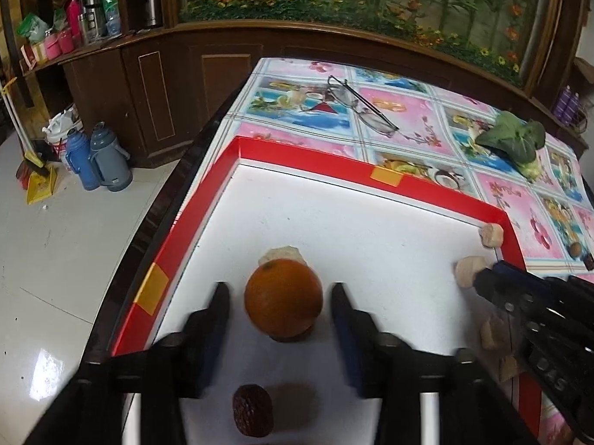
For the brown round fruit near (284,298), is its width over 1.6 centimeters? yes
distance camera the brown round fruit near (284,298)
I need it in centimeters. 10.1 centimeters
